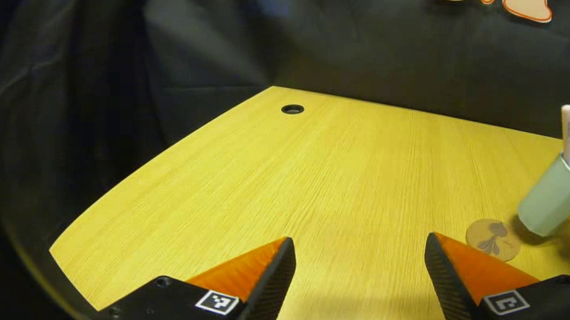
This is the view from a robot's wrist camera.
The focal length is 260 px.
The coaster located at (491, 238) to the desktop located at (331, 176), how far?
They're about 25.8cm apart.
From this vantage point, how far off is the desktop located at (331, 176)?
About 38.3cm.
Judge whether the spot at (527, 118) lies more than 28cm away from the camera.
yep
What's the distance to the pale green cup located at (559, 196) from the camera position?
Depth: 15.6cm.
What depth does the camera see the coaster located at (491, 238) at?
Estimated at 24.4cm.
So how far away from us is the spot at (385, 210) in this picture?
The depth is 31.7cm.
